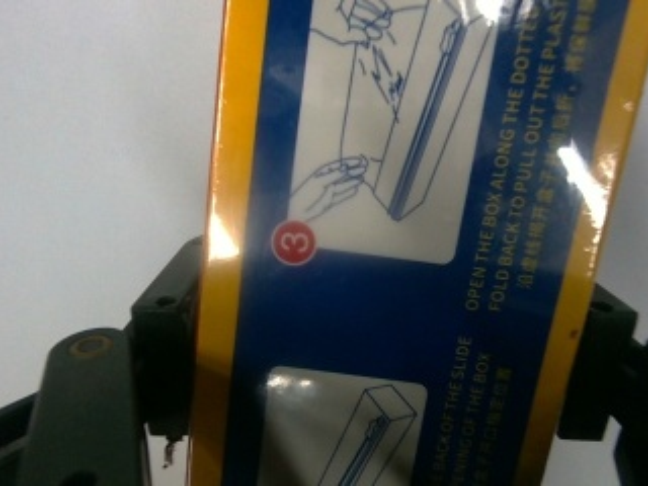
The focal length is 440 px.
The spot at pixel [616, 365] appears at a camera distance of 7.1 centimetres.
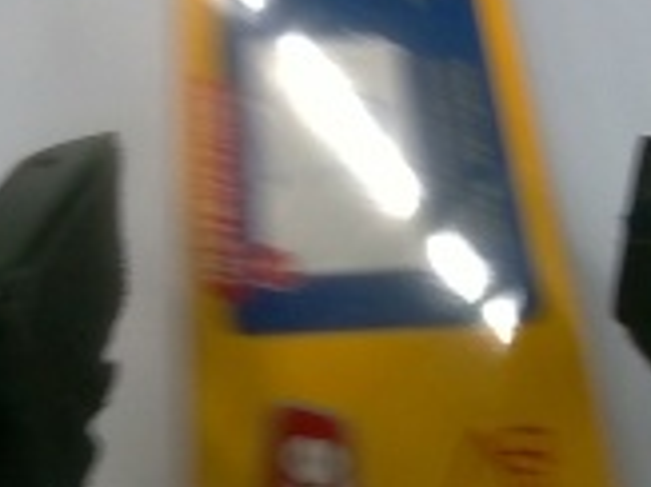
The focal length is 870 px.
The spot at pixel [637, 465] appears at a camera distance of 17.1 centimetres.
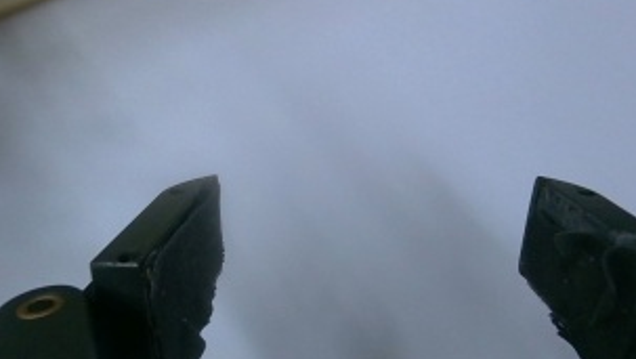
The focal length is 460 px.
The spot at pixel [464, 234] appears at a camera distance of 20.3 centimetres.
